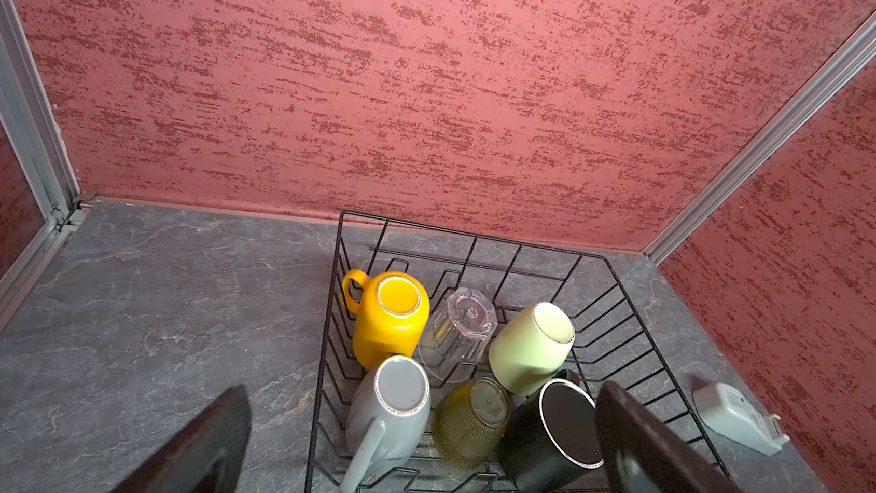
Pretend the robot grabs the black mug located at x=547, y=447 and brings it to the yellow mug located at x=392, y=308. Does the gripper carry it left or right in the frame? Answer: left
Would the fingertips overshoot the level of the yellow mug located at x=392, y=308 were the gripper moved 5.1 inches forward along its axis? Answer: no
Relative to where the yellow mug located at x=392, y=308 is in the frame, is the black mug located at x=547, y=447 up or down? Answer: down
